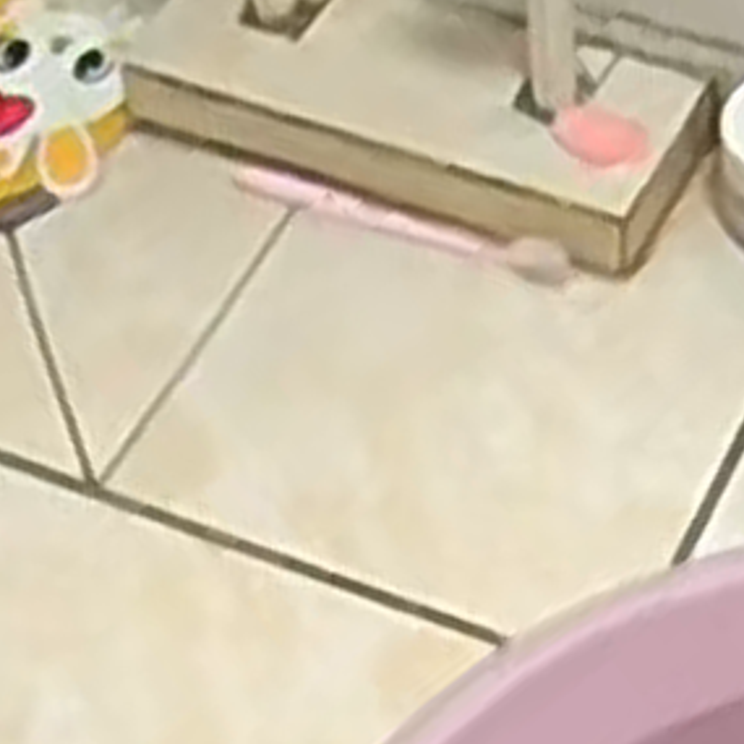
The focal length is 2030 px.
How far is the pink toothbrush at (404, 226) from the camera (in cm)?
98.0
